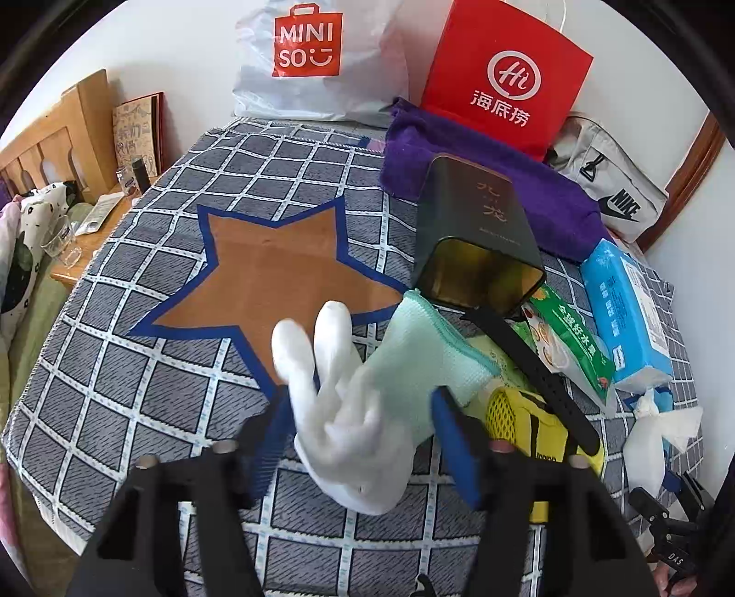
<question>How far from the camera would you say the white glove at (x=349, y=427) is?
a. 17.5 cm
b. 6.5 cm
c. 10.7 cm</question>
<answer>c.</answer>
<question>In this picture, how far from the camera is the mint cloth at (x=427, y=349)?
a. 12.5 cm
b. 7.3 cm
c. 4.2 cm</question>
<answer>a.</answer>
<question>So how far away from us is the purple towel at (x=528, y=183) in this picture?
a. 34.5 cm
b. 19.2 cm</question>
<answer>a.</answer>
<question>Check if the point at (x=379, y=211) is closer to camera than the point at (x=427, y=382).
a. Yes
b. No</question>
<answer>b.</answer>
<question>How far does the camera sit from the point at (x=446, y=432)?
a. 9.3 cm
b. 15.4 cm</question>
<answer>a.</answer>
<question>Depth reading at the point at (x=271, y=490)?
a. 25.4 cm
b. 116.0 cm
c. 11.9 cm
d. 54.3 cm</question>
<answer>c.</answer>
